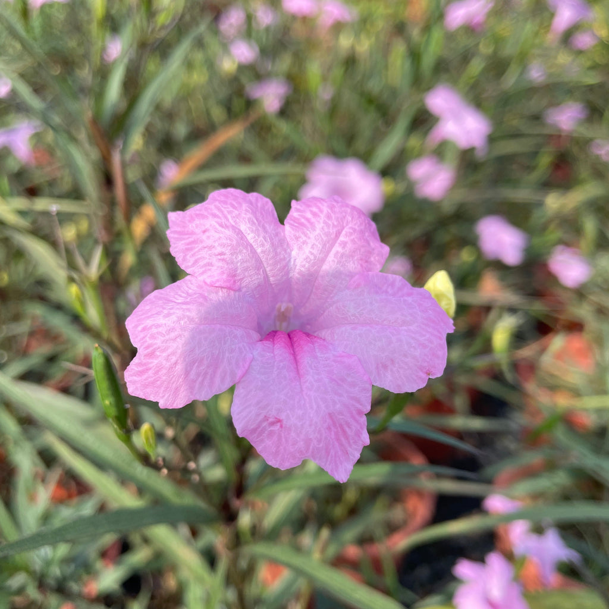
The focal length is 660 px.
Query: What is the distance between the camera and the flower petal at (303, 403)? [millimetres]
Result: approx. 101 mm
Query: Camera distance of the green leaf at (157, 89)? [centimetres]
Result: approx. 17.7 cm
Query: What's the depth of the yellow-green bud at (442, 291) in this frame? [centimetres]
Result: approx. 13.0 cm
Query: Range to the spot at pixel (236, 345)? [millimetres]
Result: approx. 108 mm
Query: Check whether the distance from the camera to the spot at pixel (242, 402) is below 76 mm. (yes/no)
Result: no
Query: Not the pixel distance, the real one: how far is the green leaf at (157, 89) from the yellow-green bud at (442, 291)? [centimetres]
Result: approx. 9.8 cm
